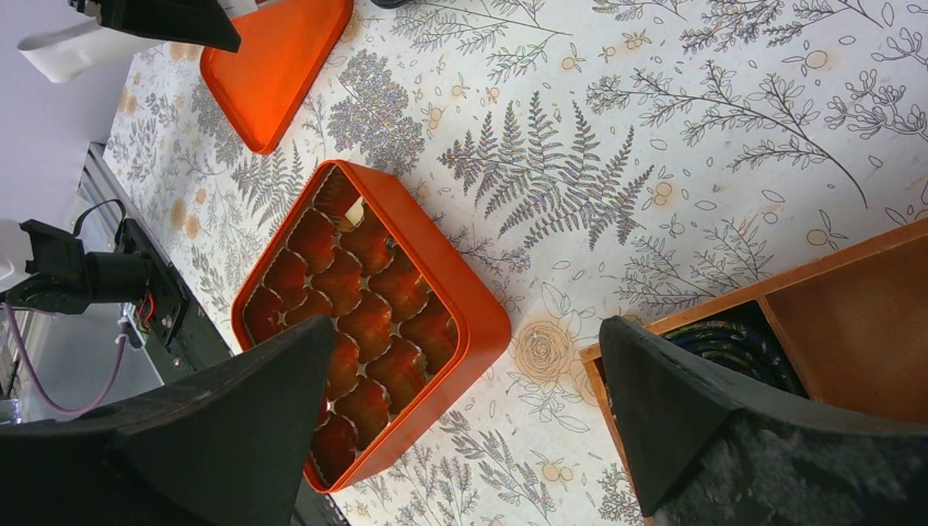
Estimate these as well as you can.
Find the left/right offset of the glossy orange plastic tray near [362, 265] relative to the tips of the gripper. 78mm to the left.
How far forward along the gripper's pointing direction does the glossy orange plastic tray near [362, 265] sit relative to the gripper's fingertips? ~144mm.
